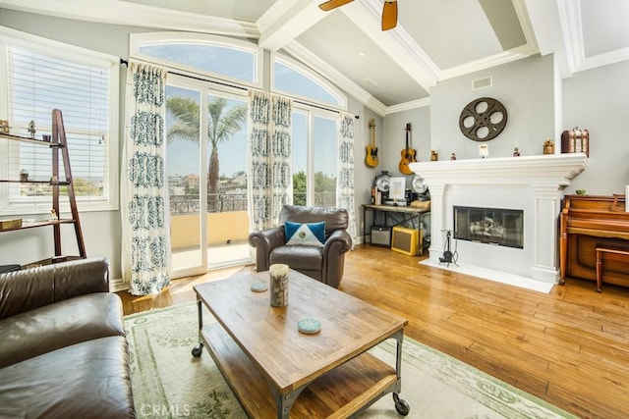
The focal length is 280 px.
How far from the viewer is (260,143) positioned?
399 centimetres

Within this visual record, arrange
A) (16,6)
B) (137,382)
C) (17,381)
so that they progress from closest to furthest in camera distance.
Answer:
(17,381)
(137,382)
(16,6)

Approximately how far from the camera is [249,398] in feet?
4.35

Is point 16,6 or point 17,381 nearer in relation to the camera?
point 17,381

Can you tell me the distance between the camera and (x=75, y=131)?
9.37 feet

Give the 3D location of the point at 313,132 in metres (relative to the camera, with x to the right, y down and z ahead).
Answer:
(-0.03, -1.32, 4.77)

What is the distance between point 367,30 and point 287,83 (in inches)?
57.9

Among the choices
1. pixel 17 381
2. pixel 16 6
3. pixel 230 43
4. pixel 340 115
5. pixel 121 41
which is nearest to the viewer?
pixel 17 381

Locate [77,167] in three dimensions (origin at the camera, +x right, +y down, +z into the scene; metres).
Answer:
(-2.48, -0.44, 2.89)

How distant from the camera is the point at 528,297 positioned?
9.68 ft

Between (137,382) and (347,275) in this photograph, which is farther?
(347,275)

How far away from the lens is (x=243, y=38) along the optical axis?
391cm

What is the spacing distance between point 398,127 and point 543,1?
313 cm

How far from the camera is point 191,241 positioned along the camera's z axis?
3.70m

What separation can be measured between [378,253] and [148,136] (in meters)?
3.77

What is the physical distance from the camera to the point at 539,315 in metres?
2.56

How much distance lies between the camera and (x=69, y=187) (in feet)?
8.44

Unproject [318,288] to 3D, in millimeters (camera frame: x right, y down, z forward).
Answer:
(32, 564, 1987)

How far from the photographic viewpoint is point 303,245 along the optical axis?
3.33m

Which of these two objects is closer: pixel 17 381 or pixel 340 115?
pixel 17 381

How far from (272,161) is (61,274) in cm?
280

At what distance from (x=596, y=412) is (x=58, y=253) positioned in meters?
4.13

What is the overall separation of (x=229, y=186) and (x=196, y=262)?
1131 mm
